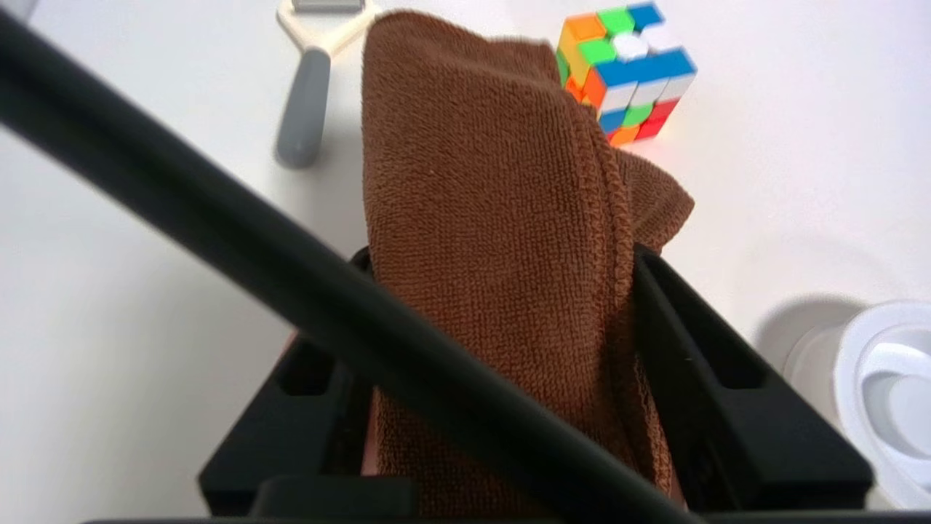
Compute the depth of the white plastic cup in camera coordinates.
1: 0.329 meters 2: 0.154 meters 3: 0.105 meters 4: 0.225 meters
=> 4
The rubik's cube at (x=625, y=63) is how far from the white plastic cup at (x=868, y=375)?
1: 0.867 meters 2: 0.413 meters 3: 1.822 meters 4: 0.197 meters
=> 4
